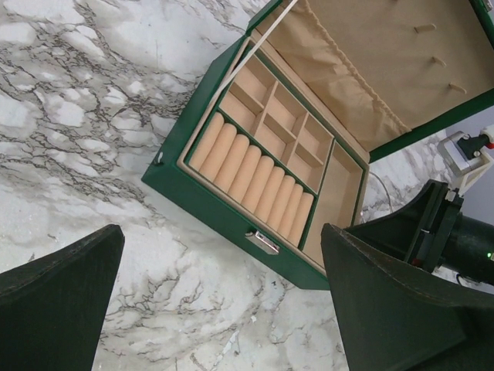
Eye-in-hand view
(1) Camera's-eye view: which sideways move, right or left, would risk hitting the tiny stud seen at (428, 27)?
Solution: right
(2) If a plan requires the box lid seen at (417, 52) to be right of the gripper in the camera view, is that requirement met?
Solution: yes
